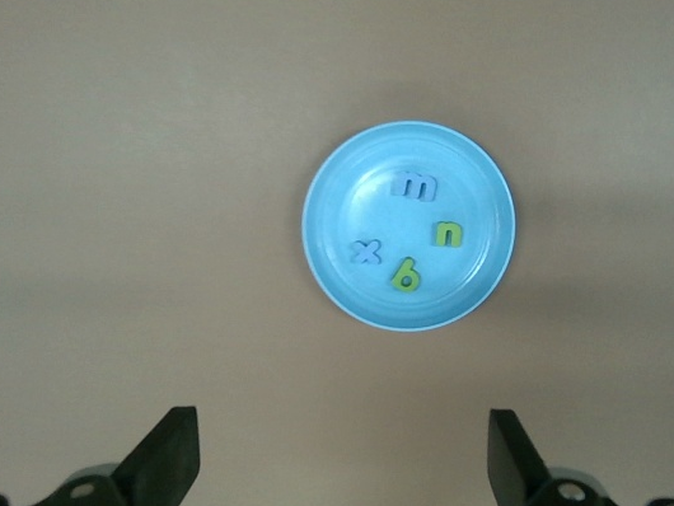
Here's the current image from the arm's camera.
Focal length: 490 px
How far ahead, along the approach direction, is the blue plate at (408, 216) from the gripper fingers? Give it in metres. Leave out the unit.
0.328

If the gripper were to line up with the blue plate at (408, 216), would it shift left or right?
right

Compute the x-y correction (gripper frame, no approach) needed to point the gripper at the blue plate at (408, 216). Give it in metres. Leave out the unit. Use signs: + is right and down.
0.044, -0.067

